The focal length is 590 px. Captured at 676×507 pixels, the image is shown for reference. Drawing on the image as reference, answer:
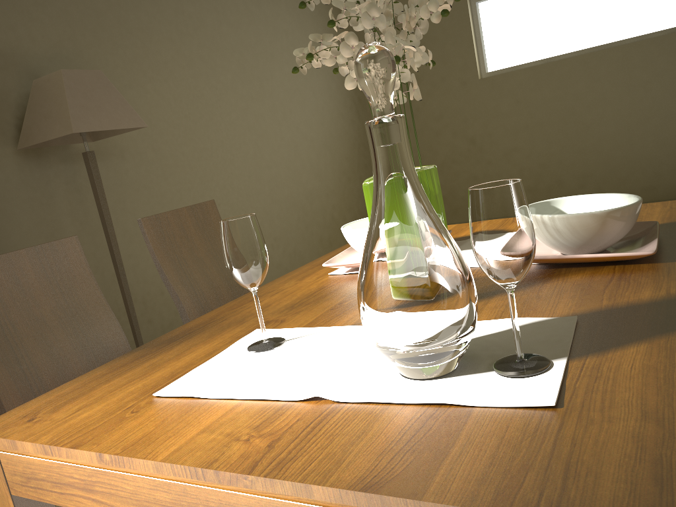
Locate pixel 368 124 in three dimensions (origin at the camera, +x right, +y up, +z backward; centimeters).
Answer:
(4, 16, -72)

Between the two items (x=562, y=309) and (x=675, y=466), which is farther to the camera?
(x=562, y=309)

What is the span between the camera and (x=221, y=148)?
4.71 m

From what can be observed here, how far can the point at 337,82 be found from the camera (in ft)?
21.1

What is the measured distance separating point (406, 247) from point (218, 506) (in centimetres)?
37

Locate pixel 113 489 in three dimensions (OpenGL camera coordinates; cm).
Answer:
(-29, -31, -76)

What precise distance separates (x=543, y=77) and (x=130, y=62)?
4053 millimetres

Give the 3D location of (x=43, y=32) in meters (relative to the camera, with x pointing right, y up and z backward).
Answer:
(-1.74, 1.30, -3.46)

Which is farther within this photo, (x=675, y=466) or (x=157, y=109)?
(x=157, y=109)

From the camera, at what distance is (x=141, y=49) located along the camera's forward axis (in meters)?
4.09

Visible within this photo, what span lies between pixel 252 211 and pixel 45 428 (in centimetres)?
418

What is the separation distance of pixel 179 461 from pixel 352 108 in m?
6.30

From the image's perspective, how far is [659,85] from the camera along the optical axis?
5493 mm

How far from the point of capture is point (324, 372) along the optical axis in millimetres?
847

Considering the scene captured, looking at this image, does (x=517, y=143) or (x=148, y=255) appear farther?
(x=517, y=143)

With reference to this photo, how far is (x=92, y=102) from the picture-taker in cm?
311

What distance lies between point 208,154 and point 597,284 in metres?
3.94

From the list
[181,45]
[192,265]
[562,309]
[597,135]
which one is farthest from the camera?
[597,135]

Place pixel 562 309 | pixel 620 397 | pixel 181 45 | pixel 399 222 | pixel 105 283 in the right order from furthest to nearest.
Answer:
pixel 181 45, pixel 105 283, pixel 562 309, pixel 399 222, pixel 620 397

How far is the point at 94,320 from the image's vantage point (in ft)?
5.01

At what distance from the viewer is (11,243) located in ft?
10.5

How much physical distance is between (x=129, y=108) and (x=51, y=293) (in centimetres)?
210

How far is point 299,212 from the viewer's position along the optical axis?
5.58 meters
